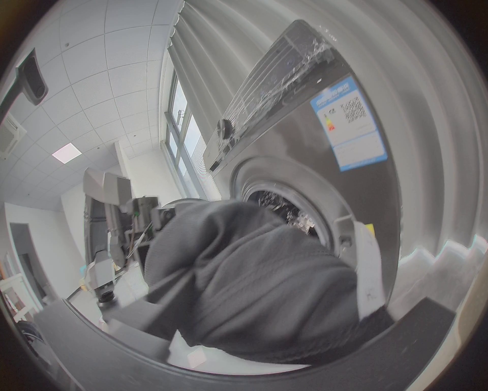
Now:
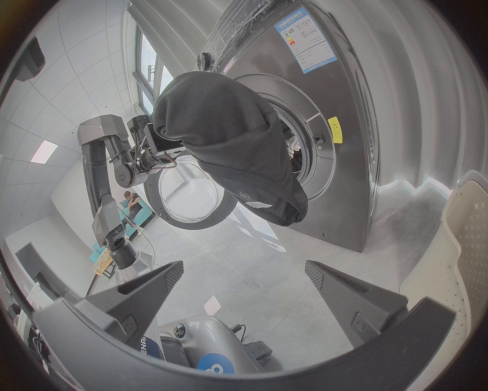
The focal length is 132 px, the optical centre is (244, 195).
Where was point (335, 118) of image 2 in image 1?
[370, 225]
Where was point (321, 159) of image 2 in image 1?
[344, 260]
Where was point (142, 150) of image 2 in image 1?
[142, 227]
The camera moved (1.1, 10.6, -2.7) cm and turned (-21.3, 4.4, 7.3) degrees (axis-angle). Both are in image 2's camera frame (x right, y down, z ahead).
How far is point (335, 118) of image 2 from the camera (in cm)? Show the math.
Match in image 1: (370, 225)
Lens distortion: too large to triangulate
Estimated depth: about 19.5 cm
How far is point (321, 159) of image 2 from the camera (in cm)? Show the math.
Match in image 1: (344, 260)
Lens distortion: too large to triangulate
Estimated depth: about 28.9 cm
